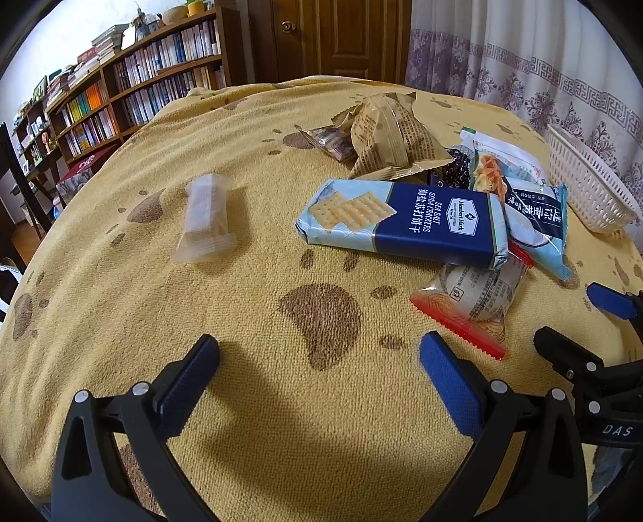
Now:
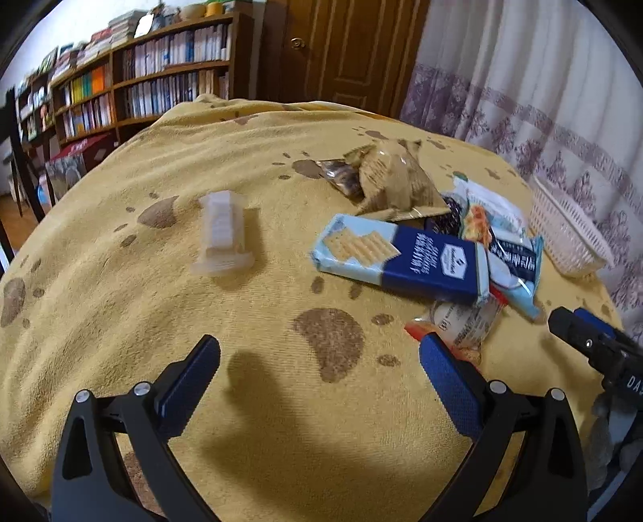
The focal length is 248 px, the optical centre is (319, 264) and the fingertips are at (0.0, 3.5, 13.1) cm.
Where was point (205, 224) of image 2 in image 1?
[187, 210]
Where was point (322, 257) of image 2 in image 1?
[307, 227]
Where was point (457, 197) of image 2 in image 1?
[465, 149]
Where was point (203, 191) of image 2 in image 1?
[190, 179]
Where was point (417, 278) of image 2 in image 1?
[417, 239]
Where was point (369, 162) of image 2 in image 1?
[359, 121]
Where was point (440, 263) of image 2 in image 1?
[446, 219]
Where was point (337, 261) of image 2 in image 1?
[324, 229]
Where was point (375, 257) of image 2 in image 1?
[367, 221]
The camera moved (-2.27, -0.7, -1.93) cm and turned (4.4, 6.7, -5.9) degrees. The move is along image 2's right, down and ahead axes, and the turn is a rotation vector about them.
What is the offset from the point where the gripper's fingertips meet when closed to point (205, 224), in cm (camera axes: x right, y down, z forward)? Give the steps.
In image 1: (187, 210)
Lens distortion: too large to triangulate
Estimated depth ≈ 17.6 cm
Right of the camera ≈ -8.9 cm
Down from the camera ≈ -3.2 cm
From the fingertips = (right, down, depth) - fingertips = (-8.9, -3.2, 17.6) - (0.0, 3.5, 13.1) = (-8.9, -6.7, 4.5) cm
Between the fingers? no
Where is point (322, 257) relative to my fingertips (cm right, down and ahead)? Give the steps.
In image 1: (307, 227)
Lens distortion: small
With the camera's turn undone = (307, 227) rotated by (-4.4, -6.7, 5.9) degrees = (281, 243)
Disparity in x = 281 - 322 = -41 px
Pixels from centre = 281 - 319 = -38 px
Depth = (focal length * move right - pixels from centre * move ahead) / disparity = (248 * (-2.27) - (-38) * (-1.93)) / (-41) = (-562.96 - 73.34) / (-41) = -636.3 / (-41) = 15.5 cm
Right of the camera = (x - centre x) * depth / focal length = (322 - 319) * 15.5 / 248 = 0.2 cm
Down from the camera = (y - centre y) * depth / focal length = (257 - 264) * 15.5 / 248 = -0.4 cm
From the fingertips = (right, down, depth) - fingertips = (0.2, -0.4, 15.5) - (0.0, 3.5, 13.1) = (0.2, -3.9, 2.4) cm
Between the fingers? no
